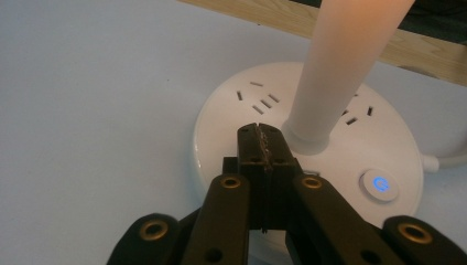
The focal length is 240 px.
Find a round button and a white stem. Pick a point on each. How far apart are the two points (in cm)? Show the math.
Round button: pixel (380, 183), depth ≈ 10.7 cm
White stem: pixel (336, 83), depth ≈ 8.1 cm
Gap across the image ≈ 5.1 cm
Depth gap = 10.7 - 8.1 = 2.6 cm
Distance = √(gap across the image² + depth gap²) = √(5.1² + 2.6²) = 5.7 cm
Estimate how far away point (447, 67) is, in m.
0.23
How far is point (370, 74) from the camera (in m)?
0.20
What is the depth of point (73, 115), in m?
0.17
